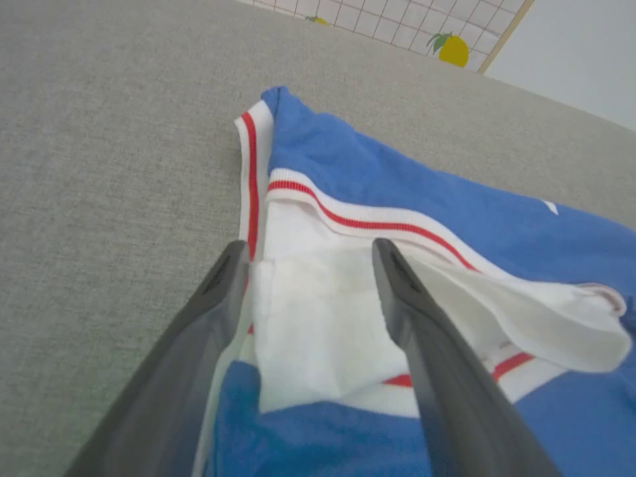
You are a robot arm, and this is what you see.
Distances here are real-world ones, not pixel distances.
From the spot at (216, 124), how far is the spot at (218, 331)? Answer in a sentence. It comes to 5.4 in.
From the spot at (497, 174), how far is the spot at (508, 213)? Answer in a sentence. It comes to 2.1 in.
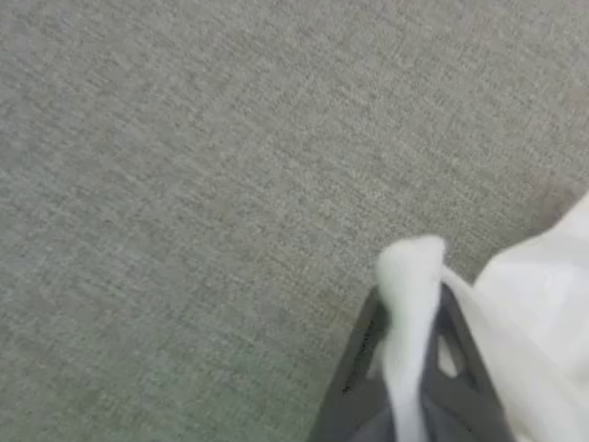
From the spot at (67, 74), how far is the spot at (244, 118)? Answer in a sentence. It comes to 1.4 in.
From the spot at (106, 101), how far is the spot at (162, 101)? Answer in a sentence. It comes to 0.4 in.
